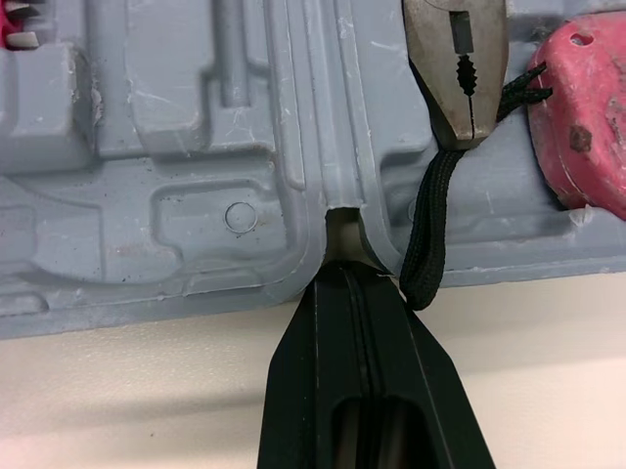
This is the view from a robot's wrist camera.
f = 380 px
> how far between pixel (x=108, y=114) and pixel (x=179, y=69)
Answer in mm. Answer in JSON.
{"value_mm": 22}
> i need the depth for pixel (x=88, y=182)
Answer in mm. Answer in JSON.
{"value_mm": 93}
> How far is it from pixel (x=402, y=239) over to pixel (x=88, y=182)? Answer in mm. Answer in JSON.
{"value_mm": 78}
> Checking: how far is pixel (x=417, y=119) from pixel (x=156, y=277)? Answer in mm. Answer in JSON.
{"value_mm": 72}
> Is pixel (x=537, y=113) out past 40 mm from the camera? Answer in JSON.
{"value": true}
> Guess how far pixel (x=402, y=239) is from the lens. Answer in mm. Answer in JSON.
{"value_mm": 92}
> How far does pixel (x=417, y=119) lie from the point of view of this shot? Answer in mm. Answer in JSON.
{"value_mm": 90}
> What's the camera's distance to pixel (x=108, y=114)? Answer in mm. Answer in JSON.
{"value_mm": 91}
